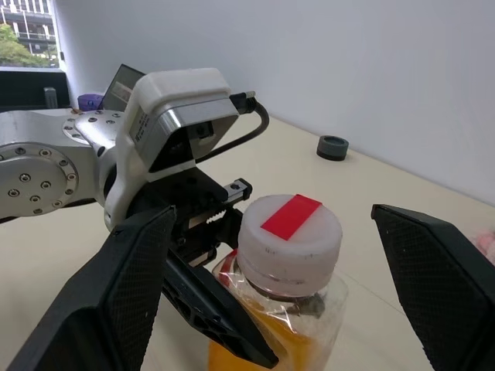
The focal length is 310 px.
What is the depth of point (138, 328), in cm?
7.0
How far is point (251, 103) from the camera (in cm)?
18.8
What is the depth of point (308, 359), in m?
0.12
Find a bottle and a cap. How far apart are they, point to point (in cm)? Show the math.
Bottle: at (279, 273), depth ≈ 11.3 cm
Cap: at (292, 267), depth ≈ 11.2 cm
Gap across the image ≈ 0.6 cm
Depth gap = 11.3 - 11.2 = 0.1 cm
Straight-line distance = sqrt(gap across the image^2 + depth gap^2) = sqrt(0.6^2 + 0.1^2) = 0.6 cm
